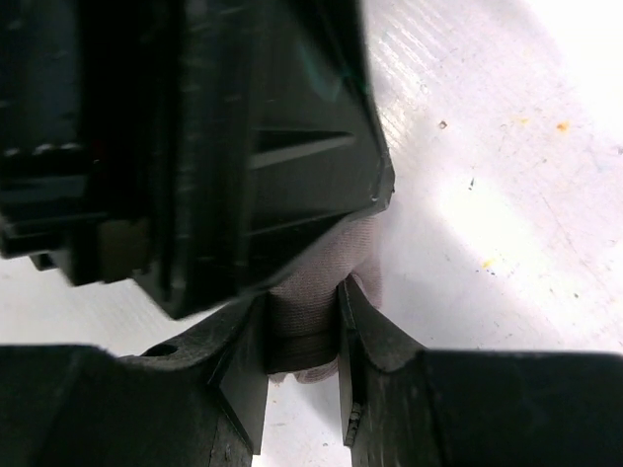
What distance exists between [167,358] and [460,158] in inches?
4.98

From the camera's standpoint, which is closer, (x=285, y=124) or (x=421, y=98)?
(x=285, y=124)

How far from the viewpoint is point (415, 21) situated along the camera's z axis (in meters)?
0.147

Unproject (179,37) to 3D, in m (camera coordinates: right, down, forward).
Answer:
(-0.015, -0.023, 0.045)

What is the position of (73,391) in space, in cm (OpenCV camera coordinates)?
(-2.1, 1.4, 3.4)

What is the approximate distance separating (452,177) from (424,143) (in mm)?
17

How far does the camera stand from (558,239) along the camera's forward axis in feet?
0.476

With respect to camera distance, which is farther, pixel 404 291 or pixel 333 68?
pixel 404 291

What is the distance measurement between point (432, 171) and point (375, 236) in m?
0.034

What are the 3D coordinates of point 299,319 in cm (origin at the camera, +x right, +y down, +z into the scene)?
(-0.4, 2.8, 12.5)

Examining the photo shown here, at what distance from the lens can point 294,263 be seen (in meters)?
0.079

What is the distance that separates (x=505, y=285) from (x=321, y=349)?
78mm

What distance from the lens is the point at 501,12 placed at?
14.1 centimetres

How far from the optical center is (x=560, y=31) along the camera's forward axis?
0.454 ft

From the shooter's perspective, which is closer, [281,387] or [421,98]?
[421,98]

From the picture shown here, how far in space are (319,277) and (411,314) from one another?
0.054 metres

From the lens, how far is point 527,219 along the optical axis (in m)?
0.146

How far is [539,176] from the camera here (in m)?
0.144

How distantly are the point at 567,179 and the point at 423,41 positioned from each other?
75 mm

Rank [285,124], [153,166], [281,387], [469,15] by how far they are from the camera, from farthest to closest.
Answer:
[281,387], [469,15], [285,124], [153,166]

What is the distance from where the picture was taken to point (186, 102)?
4.7 centimetres

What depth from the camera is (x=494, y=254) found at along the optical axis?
0.150 metres

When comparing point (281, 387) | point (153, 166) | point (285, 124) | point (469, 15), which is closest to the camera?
point (153, 166)
